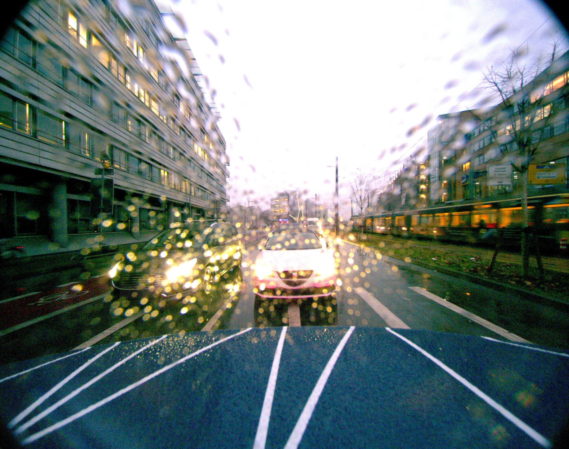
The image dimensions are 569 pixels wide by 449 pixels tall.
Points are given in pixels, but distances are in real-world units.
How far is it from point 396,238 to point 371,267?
18.7m

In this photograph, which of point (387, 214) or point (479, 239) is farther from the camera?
point (387, 214)

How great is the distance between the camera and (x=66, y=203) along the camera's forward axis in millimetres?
11224

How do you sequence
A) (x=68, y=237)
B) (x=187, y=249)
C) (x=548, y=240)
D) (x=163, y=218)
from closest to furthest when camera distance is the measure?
1. (x=187, y=249)
2. (x=548, y=240)
3. (x=68, y=237)
4. (x=163, y=218)

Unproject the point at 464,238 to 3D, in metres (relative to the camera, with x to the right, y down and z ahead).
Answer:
(13.02, 0.86, 14.56)

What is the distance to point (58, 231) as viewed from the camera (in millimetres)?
10880

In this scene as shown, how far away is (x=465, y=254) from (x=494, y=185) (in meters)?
15.9

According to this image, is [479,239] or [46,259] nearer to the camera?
[46,259]

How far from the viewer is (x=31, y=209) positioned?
34.8 feet

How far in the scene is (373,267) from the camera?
24.5 feet

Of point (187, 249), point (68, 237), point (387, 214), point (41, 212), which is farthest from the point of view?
point (387, 214)

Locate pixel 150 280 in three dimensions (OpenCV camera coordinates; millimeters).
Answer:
(-2372, 951, 3508)

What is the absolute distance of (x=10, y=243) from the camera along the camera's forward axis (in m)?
7.93

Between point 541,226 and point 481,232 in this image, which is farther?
point 481,232

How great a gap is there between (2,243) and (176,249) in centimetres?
781

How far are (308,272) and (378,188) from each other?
77.7ft

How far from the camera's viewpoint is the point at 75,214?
1545 cm

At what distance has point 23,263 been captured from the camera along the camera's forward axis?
8457 millimetres

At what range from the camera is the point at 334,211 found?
90.2ft

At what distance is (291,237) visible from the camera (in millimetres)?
5454

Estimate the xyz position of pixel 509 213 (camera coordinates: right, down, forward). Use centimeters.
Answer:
(1300, -76, 1162)

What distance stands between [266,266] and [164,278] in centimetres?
186

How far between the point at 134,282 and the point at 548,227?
55.5 feet
